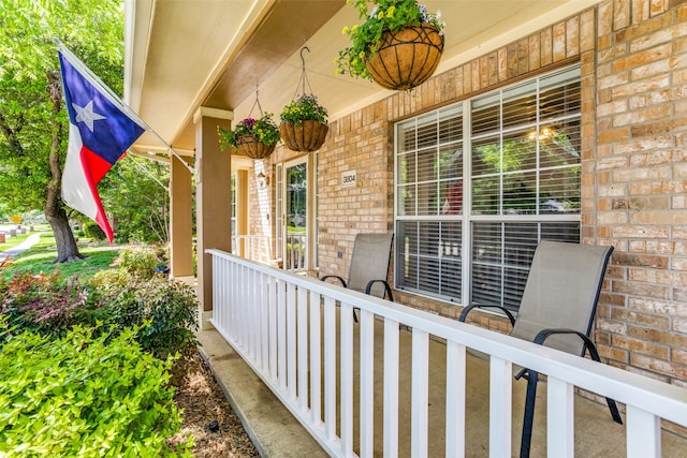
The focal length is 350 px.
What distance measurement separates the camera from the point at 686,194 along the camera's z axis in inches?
69.4

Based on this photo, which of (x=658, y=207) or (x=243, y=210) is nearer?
(x=658, y=207)

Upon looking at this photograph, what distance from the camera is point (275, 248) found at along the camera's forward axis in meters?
6.32

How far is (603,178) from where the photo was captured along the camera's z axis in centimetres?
207

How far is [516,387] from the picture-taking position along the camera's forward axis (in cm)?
236

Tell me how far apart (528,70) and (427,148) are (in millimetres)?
1075

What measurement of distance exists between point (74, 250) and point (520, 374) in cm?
1169

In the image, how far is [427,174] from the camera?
3334 mm

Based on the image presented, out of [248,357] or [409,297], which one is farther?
[409,297]

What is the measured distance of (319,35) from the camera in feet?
8.63

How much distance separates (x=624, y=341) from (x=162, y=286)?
302 cm

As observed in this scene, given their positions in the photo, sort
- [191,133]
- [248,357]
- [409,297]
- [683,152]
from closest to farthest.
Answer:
1. [683,152]
2. [248,357]
3. [409,297]
4. [191,133]

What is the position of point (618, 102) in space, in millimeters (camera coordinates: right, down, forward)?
(1579, -727, 1998)

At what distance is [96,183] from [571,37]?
11.9 ft

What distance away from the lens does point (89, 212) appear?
106 inches

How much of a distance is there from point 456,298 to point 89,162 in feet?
10.8

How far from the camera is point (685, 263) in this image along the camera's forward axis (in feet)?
5.83

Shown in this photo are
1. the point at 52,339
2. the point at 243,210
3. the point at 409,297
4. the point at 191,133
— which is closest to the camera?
the point at 52,339

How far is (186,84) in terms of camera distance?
3.46 meters

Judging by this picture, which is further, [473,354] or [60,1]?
[60,1]

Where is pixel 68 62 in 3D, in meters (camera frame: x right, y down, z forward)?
(-2.23, -1.35, 2.82)

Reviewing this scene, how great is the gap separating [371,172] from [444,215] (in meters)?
1.01

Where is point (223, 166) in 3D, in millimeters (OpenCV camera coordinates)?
(-1309, -681, 3811)
